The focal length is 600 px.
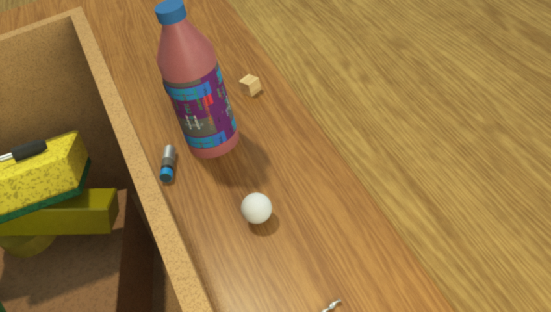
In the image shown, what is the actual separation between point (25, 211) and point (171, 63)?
0.728 ft

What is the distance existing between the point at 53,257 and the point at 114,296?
0.261 ft

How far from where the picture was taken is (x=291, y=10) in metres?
2.71

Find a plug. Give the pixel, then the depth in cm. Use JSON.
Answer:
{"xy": [25, 151], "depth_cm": 48.8}

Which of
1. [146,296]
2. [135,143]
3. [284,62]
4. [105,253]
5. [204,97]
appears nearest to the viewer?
[135,143]

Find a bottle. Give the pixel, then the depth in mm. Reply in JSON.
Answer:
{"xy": [194, 83], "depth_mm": 628}

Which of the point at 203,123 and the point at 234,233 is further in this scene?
the point at 203,123

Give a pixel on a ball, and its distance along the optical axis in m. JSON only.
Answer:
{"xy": [256, 208], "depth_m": 0.584}

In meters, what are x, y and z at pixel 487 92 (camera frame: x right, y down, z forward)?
(0.716, -0.214, 2.022)

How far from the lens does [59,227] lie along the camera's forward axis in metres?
0.47

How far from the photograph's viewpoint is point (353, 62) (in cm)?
230.9

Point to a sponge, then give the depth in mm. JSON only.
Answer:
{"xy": [43, 177], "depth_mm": 462}

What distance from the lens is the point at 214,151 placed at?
690 mm

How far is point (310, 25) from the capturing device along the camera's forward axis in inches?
101.58

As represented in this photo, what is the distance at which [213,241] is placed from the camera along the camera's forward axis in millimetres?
598

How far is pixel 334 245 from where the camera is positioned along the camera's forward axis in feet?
1.86

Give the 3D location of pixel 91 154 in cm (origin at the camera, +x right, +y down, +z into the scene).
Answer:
(-19.0, -0.2, 62.0)

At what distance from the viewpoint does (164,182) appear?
2.224ft

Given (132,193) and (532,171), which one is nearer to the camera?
(132,193)

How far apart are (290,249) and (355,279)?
7.2 centimetres

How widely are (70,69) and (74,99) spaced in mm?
33
